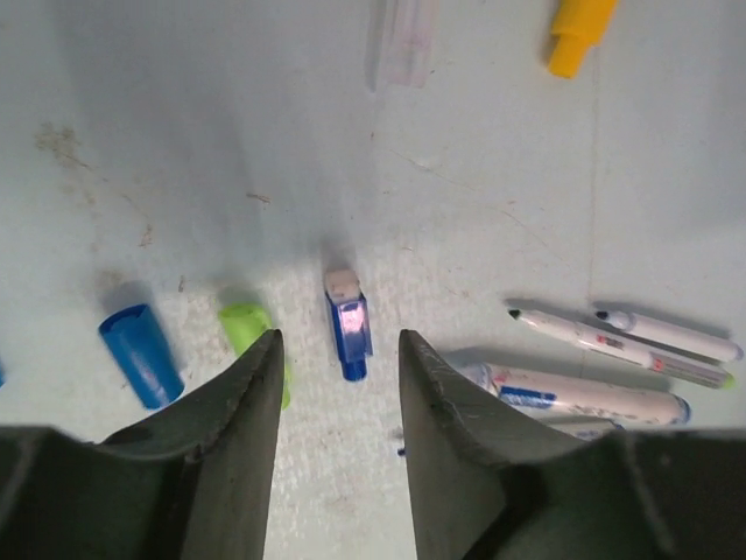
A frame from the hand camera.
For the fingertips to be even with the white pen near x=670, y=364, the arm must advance 3.0 centimetres.
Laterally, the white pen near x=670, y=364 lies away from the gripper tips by 14.5 centimetres to the right.
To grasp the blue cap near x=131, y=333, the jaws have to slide left.
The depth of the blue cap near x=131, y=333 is 15.2 centimetres.
